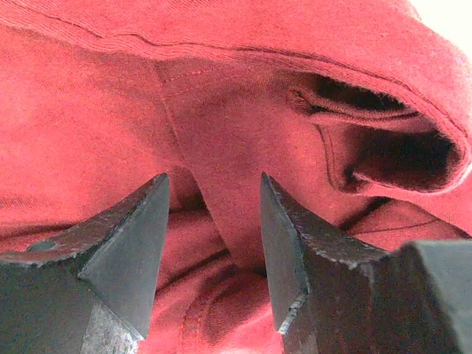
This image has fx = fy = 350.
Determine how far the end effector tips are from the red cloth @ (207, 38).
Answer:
7.5 cm
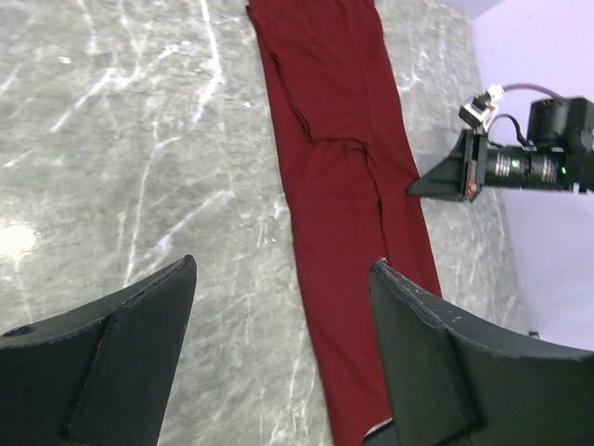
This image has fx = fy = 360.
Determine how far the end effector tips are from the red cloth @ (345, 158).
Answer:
36.5 cm
